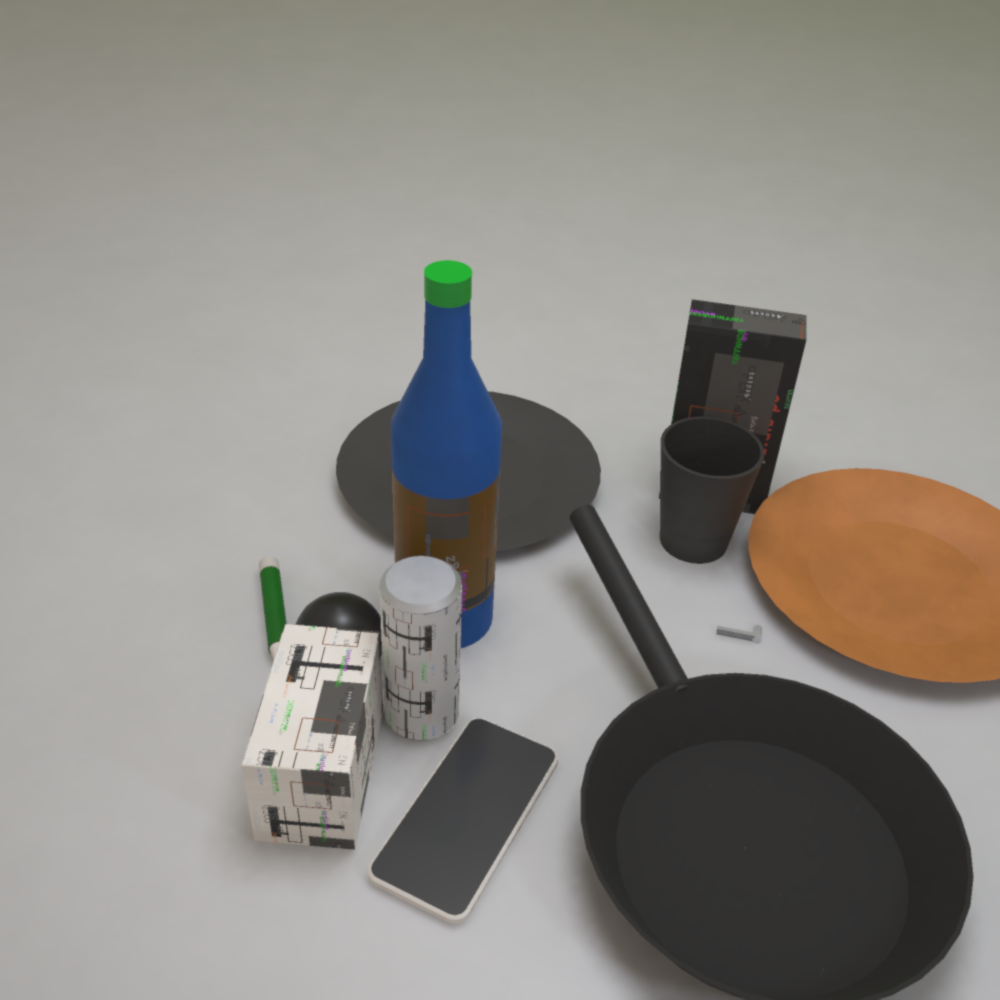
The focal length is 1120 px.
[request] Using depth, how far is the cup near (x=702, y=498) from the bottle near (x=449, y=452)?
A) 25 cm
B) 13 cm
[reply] A
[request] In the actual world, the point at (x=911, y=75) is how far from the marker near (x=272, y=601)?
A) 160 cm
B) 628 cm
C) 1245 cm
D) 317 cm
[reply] A
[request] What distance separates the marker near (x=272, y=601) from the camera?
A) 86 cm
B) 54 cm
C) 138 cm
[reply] A
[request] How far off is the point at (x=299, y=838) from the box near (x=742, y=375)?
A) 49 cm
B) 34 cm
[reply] A
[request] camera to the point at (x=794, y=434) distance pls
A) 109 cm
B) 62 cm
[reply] A
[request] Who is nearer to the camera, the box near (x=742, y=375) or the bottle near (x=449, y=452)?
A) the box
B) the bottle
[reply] B
